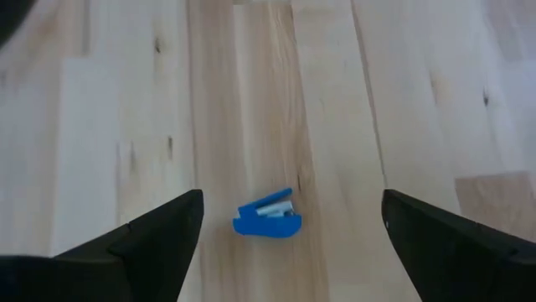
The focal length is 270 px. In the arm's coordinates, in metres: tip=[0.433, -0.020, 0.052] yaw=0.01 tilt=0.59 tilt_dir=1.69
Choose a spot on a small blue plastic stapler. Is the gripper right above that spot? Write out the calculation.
Small blue plastic stapler: pixel (268, 217)
Going straight down, the gripper lands at: (293, 207)
Error right in the image ≈ -0.015 m
Error up in the image ≈ -0.006 m
Image right, in the arm's axes = (cos(yaw), sin(yaw)) = (cos(0.01), sin(0.01)) = (1.000, 0.010)
Image up, in the arm's axes = (-sin(yaw), cos(yaw)) = (-0.010, 1.000)
Move = error right * image right + error up * image up = -0.015 * (1.000, 0.010) + (-0.006) * (-0.010, 1.000) = (-0.015, -0.006) m
Target = tip + move = (0.433, -0.020) + (-0.015, -0.006) = (0.418, -0.026) m
Distance to move = sqrt((-0.015)^2 + (-0.006)^2) = 0.016 m
Lined up (within 0.02 m)? 0.016 < 0.02, so yes
